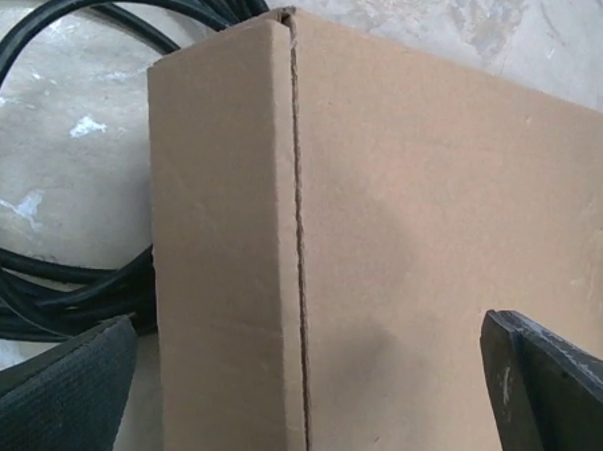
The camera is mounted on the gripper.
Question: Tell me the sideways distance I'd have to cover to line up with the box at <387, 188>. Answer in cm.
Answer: 2.0 cm right, approximately.

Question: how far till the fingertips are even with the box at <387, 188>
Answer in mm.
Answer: Approx. 38 mm.

